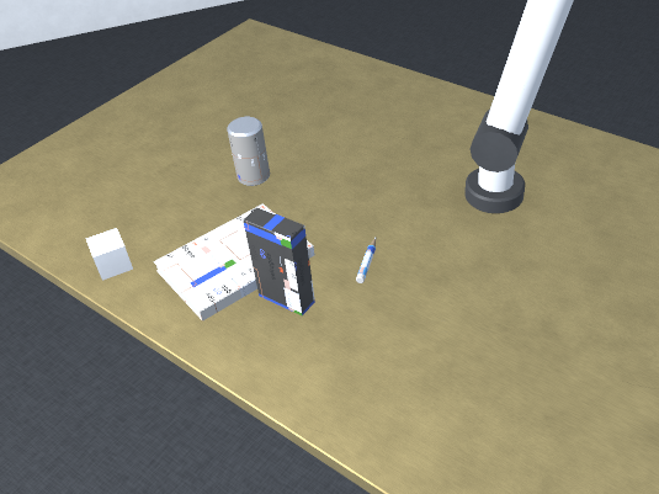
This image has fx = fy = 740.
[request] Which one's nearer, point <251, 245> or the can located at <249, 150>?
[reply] The closer one is point <251, 245>.
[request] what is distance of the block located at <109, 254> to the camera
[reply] Roughly 1.27 metres from the viewpoint.
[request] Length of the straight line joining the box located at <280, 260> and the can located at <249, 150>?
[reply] About 0.35 metres apart.
